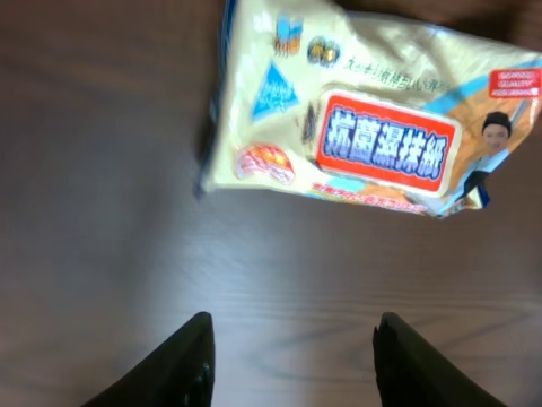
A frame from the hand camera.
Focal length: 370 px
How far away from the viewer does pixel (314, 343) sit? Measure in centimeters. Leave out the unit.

32.9

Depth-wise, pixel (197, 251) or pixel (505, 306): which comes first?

pixel (197, 251)

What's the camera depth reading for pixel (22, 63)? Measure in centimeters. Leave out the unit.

20.6

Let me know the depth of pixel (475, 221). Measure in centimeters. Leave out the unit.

29.8

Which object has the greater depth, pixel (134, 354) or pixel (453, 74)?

pixel (134, 354)

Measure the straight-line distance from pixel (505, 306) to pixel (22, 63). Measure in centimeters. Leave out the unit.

43.3

